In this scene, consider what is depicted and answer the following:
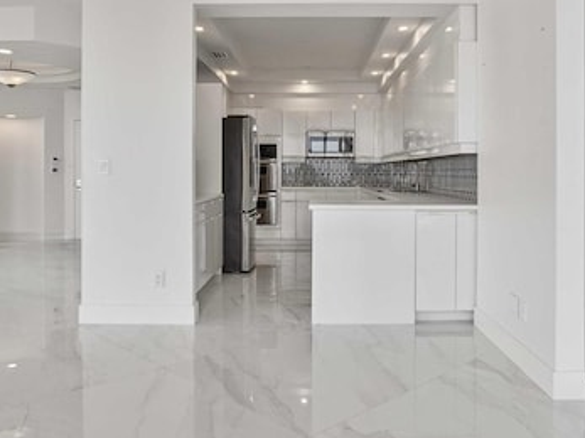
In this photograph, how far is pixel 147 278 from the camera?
415 cm

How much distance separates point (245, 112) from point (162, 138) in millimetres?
4634

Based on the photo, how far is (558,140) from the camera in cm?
269

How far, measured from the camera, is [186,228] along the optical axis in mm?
4115

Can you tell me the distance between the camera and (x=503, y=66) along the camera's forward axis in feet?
11.1

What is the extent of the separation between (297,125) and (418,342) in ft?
17.9

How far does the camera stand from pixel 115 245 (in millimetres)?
4124

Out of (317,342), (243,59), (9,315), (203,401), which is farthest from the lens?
(243,59)

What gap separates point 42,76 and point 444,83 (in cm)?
628

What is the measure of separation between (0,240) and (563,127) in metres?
9.43

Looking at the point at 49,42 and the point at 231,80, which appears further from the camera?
the point at 231,80

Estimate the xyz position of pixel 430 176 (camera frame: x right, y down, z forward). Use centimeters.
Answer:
(163, -51, 655)

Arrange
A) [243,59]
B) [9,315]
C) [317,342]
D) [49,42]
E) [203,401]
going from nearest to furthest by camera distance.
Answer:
[203,401]
[317,342]
[9,315]
[49,42]
[243,59]

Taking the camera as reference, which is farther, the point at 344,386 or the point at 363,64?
the point at 363,64

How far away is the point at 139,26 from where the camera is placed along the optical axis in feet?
13.1

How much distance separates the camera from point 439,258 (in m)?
4.09

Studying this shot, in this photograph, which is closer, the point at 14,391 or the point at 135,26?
the point at 14,391

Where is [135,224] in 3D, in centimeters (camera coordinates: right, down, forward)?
(-113, 3, 410)

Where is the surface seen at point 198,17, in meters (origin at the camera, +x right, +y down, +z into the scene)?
(-0.76, -1.63, 4.47)

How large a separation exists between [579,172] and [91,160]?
10.4 feet

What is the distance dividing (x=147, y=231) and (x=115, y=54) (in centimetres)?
130

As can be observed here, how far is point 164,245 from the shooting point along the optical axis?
4.12 meters

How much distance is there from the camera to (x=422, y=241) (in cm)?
408
